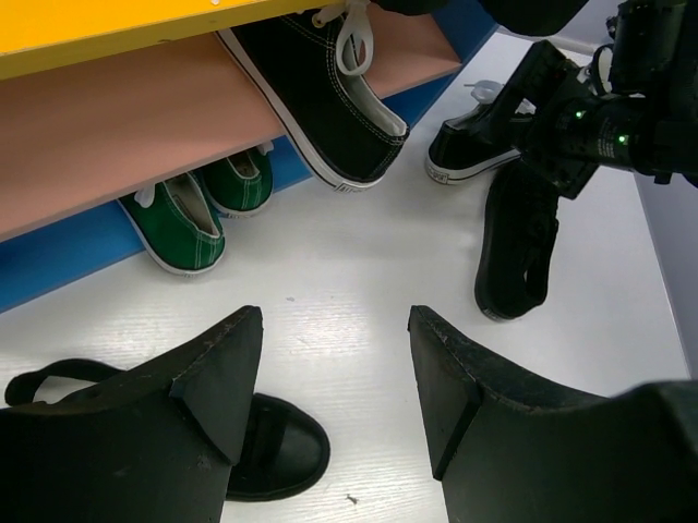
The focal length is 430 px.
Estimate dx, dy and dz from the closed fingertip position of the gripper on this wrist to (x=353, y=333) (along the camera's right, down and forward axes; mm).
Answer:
(8, 55, 307)

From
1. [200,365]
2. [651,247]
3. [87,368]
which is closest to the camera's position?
[200,365]

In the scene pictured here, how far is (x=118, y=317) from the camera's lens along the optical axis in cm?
38.4

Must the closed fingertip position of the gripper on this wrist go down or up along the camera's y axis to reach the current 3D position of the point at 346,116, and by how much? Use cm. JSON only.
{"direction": "up", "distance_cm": 11.8}

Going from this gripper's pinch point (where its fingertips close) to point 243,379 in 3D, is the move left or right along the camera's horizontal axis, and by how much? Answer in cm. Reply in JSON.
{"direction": "left", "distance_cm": 2.6}

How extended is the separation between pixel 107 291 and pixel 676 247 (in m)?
0.793

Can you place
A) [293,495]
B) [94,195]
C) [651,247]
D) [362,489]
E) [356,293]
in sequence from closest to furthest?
[94,195]
[293,495]
[362,489]
[356,293]
[651,247]

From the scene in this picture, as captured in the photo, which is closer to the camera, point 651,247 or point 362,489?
point 362,489

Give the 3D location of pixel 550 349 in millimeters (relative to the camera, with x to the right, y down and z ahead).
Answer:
(252, 104, 539)

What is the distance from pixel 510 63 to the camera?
26.04 inches

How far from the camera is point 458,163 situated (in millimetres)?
509

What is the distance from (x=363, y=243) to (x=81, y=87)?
299 millimetres

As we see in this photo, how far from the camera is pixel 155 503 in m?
0.073

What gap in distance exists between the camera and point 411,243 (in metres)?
0.511

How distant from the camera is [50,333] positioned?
362 millimetres

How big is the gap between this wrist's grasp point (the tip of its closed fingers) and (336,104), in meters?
0.186

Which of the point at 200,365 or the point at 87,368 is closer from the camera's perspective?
the point at 200,365

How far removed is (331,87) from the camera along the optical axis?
0.284 meters

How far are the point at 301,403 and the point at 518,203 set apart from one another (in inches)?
13.91

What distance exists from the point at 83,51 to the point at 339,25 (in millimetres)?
162

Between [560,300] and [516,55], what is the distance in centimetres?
39.6

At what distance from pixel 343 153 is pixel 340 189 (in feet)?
0.102

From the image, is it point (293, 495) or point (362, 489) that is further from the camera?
point (362, 489)

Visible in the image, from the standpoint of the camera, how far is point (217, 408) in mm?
100

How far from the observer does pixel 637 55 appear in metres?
0.301

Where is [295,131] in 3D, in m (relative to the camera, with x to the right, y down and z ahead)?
(-0.042, -0.101, 0.315)

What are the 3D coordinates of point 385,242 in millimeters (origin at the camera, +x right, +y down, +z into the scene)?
(39, -29, 500)
